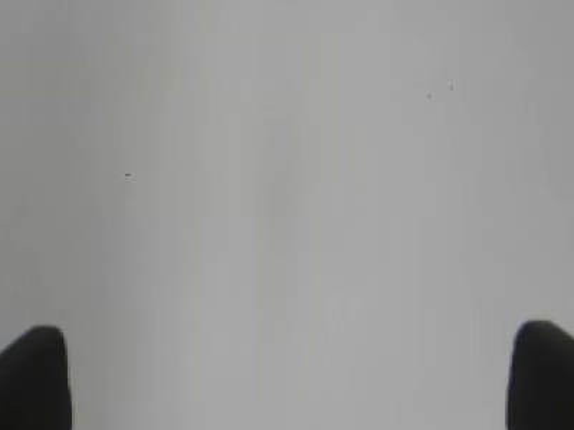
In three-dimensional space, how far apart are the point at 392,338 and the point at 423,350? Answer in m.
About 0.015 m

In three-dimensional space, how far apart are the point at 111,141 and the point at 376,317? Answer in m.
About 0.136 m

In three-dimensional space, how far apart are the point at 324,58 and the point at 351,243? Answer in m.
About 0.082 m

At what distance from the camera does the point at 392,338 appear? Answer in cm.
About 31.1 cm

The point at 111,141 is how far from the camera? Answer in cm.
About 29.5 cm

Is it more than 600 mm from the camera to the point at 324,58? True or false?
False

